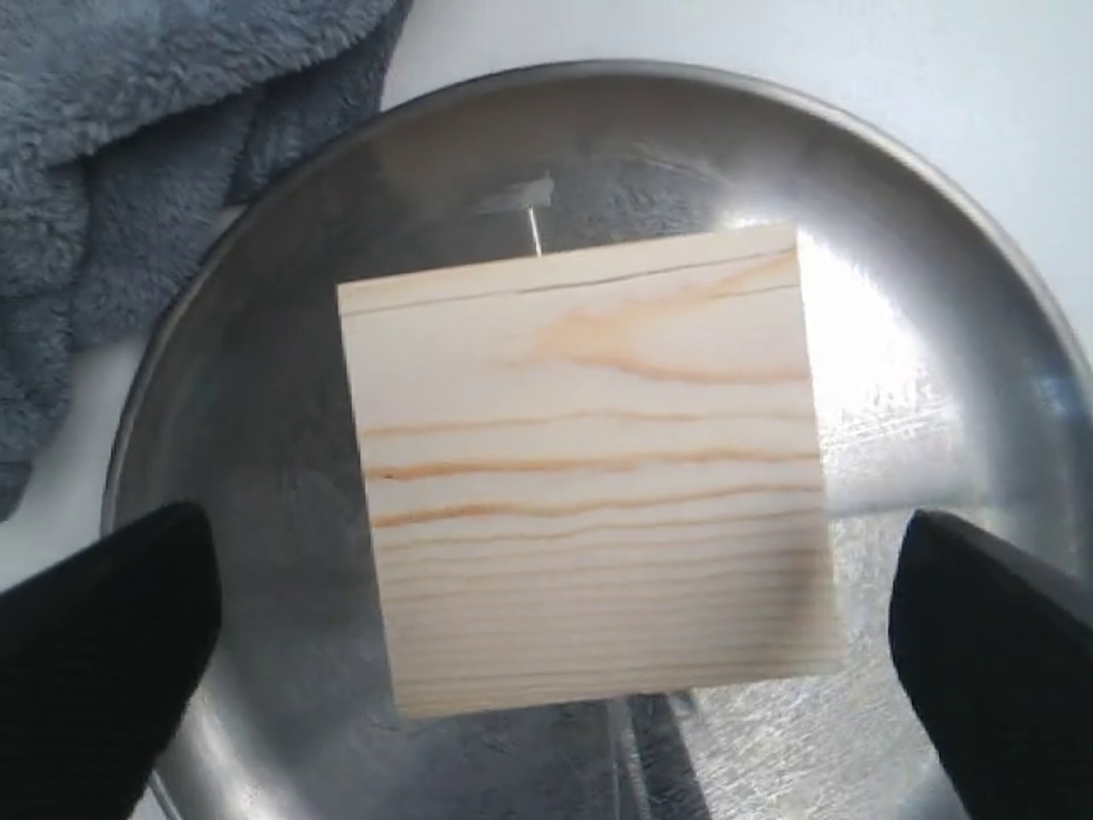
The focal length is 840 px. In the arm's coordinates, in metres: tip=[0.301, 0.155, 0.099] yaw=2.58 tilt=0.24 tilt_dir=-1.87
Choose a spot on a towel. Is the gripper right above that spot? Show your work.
Towel: pixel (154, 111)
Going straight down, the gripper lands at: (562, 543)
Gap right in the image: about -0.080 m
Gap up in the image: about 0.077 m
Image right, in the arm's axes = (cos(yaw), sin(yaw)) = (cos(2.58), sin(2.58)) = (-0.846, 0.533)
Image up, in the arm's axes = (-sin(yaw), cos(yaw)) = (-0.533, -0.846)
Move = gap right * image right + gap up * image up = -0.080 * (-0.846, 0.533) + 0.077 * (-0.533, -0.846) = (0.027, -0.108) m
New position = tip + move = (0.301, 0.155) + (0.027, -0.108) = (0.328, 0.047) m
Length of the move = sqrt(0.027^2 + (-0.108)^2) = 0.111 m
Lined up (within 0.02 m)? 0.111 >= 0.02, so no
